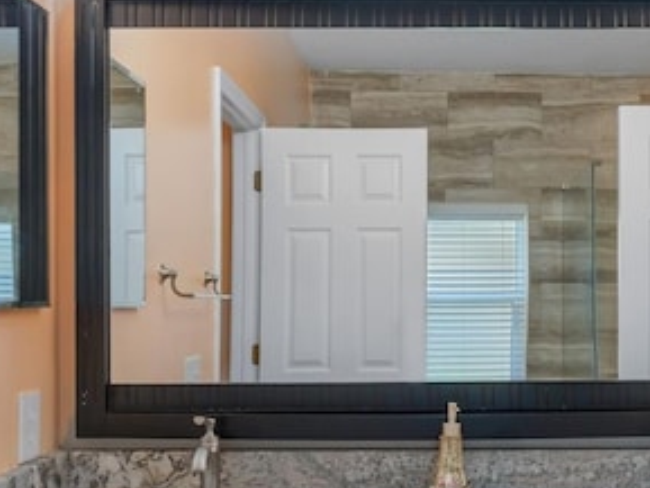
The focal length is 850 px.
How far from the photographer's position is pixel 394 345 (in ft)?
5.64

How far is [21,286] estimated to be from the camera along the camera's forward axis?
64.9 inches

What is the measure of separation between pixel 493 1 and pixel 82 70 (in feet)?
2.78

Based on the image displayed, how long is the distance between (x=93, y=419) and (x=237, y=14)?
87 centimetres

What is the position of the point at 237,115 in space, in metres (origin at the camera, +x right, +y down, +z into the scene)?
(-0.17, -0.26, 1.79)

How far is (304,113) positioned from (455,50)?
331mm

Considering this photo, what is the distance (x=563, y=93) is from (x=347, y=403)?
0.77 meters

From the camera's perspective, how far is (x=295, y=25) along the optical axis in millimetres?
1790

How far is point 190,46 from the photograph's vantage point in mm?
1831

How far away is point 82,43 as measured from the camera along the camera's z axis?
184 cm

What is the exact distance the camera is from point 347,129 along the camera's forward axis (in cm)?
175

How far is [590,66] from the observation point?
171 centimetres

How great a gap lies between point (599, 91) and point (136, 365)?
3.59 feet

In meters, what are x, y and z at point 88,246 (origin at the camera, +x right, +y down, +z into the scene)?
(-0.47, 0.01, 1.81)

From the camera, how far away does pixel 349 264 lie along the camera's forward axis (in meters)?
1.74

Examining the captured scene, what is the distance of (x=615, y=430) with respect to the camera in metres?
1.64

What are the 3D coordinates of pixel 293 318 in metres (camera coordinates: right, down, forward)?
(-0.06, 0.15, 1.75)

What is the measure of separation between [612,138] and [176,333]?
975 mm
